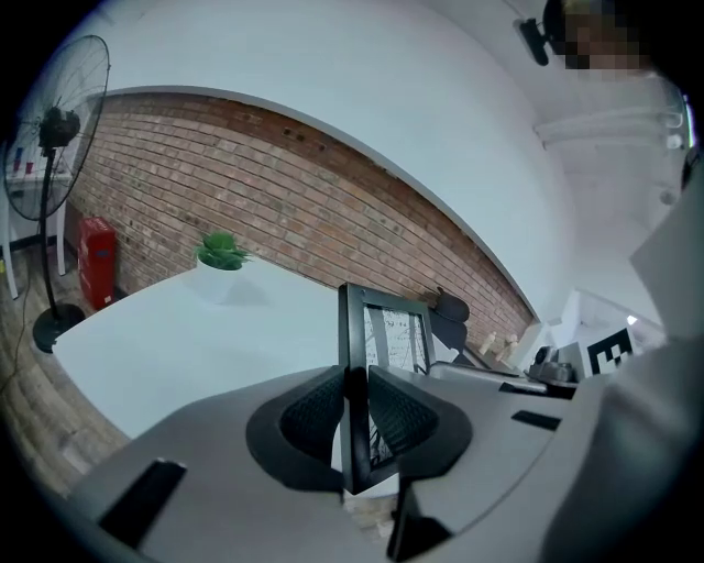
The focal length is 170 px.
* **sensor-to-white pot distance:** 12.0 inches.
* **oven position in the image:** No oven in view.
